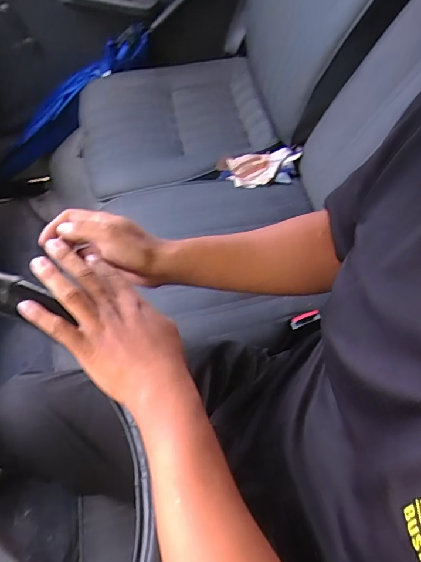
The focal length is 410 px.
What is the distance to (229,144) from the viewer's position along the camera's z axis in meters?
0.952

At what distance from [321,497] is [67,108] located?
3.628ft

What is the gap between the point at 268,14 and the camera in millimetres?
896

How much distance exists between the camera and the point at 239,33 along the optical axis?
1.060 metres

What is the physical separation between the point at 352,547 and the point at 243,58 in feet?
3.634

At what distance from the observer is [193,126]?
1008 mm

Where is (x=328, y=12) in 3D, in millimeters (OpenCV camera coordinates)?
(209, -477, 723)

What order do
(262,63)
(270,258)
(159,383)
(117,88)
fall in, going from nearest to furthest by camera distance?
1. (159,383)
2. (270,258)
3. (262,63)
4. (117,88)

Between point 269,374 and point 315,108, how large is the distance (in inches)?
22.53

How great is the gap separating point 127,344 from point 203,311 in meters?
0.309

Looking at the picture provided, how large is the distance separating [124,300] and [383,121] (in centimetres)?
51.3

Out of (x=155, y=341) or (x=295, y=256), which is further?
(x=295, y=256)

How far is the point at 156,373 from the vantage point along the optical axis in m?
0.347

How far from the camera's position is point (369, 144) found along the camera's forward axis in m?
0.684

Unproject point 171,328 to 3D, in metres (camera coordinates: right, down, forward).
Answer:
(-0.037, 0.046, 0.389)

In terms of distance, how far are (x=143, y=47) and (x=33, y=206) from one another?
584 mm

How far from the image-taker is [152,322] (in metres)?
0.387

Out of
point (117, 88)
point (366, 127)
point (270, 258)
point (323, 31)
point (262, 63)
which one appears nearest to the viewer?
point (270, 258)

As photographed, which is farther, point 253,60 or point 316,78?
point 253,60

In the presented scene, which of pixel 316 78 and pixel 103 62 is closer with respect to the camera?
pixel 316 78

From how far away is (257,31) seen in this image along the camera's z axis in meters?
0.942

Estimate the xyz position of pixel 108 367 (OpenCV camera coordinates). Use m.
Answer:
(-0.089, 0.076, 0.356)

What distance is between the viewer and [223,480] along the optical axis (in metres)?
0.297
